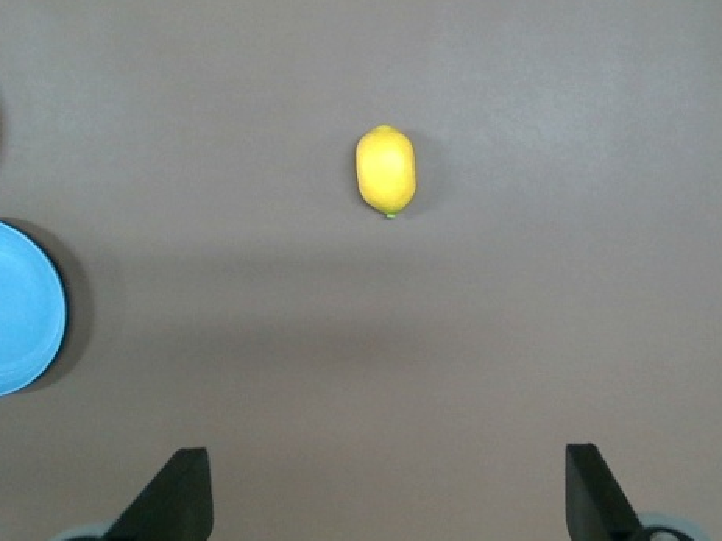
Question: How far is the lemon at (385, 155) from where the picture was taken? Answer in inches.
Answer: 23.1 inches.

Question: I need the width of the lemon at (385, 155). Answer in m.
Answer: 0.057 metres.

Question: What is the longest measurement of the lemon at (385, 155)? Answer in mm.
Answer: 90 millimetres.

